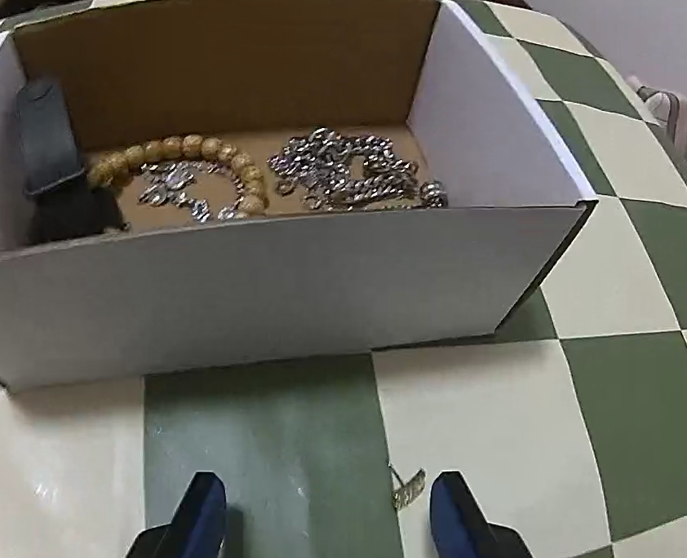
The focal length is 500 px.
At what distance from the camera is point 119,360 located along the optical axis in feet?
0.450

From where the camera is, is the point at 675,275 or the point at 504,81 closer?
the point at 504,81

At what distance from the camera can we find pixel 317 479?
138 millimetres

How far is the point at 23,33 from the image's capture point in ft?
0.481

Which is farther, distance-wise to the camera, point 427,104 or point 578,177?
point 427,104

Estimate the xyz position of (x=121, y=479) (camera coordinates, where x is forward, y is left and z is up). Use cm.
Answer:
(12.9, 6.6, -5.8)

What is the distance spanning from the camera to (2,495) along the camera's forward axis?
11.9 centimetres

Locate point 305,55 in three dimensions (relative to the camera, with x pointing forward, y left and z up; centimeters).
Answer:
(19.3, 1.5, 9.3)

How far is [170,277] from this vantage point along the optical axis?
0.361 ft

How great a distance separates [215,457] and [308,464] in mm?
28

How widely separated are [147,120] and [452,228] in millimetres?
148

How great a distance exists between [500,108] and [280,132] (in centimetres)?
10.2

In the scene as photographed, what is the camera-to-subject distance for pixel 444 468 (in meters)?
0.145

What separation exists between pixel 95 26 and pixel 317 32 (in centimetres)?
8.7

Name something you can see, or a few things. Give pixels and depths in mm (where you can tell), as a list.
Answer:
- small metal pin (408, 490): 140 mm
- white cardboard box (241, 295): 122 mm
- green-and-cream checked table (485, 402): 160 mm
- silver chain (355, 173)
- black watch (47, 148): 136 mm
- wooden bead bracelet (192, 149)

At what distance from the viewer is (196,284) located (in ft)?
0.373

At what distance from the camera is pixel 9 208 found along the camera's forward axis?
0.475 feet

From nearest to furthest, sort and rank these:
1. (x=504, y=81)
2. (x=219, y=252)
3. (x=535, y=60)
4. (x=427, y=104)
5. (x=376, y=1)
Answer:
(x=219, y=252) → (x=504, y=81) → (x=376, y=1) → (x=427, y=104) → (x=535, y=60)
